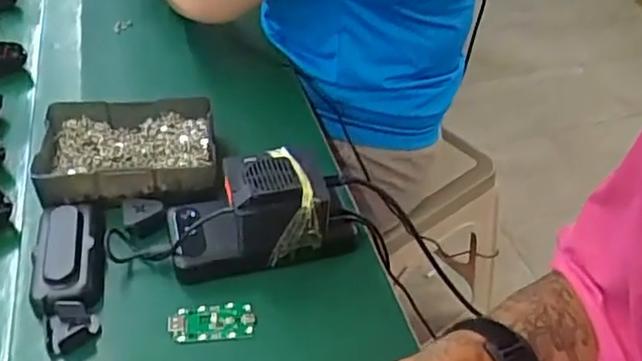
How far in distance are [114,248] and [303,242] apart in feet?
0.551

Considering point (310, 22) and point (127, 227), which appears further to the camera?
point (310, 22)

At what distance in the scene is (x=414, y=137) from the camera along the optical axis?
83.2 cm

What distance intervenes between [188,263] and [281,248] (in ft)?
0.250

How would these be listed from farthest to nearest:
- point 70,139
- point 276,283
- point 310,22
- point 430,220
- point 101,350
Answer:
point 430,220, point 310,22, point 70,139, point 276,283, point 101,350

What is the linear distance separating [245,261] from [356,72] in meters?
0.338

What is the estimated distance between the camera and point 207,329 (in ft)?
1.583

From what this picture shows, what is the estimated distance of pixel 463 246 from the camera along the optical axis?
3.374 ft

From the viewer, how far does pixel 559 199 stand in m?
1.711

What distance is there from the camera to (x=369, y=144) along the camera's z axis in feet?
2.690

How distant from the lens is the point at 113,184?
0.559 metres

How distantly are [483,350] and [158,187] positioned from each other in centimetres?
33.2

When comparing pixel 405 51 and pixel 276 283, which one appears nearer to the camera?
pixel 276 283

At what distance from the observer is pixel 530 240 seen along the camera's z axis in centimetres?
155.6

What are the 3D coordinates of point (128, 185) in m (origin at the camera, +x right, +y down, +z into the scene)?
(-0.175, 0.005, 0.564)

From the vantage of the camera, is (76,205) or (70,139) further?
(70,139)

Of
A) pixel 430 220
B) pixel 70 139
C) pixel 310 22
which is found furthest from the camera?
pixel 430 220

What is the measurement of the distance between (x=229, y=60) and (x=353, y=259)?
1.250 feet

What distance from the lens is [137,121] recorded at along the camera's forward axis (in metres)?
0.644

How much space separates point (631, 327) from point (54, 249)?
41.9 cm

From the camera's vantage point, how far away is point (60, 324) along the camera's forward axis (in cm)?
47.4

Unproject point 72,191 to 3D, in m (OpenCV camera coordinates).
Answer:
(-0.221, 0.010, 0.551)

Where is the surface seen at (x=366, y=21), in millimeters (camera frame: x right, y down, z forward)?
(54, -190, 740)
